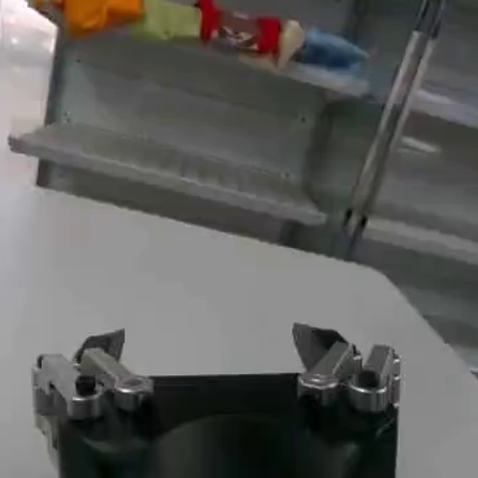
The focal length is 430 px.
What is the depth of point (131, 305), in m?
0.40
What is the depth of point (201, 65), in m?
1.41
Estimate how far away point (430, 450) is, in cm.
32.0
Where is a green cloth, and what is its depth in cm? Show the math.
Location: (169, 22)
Opposite edges: (140, 20), (200, 20)
Size in the image = 200 - 140 = 60 px
Actual size ~ 14.6 cm
Depth = focal length * actual size / size in the image = 430 * 14.6 / 60 = 104.6 cm
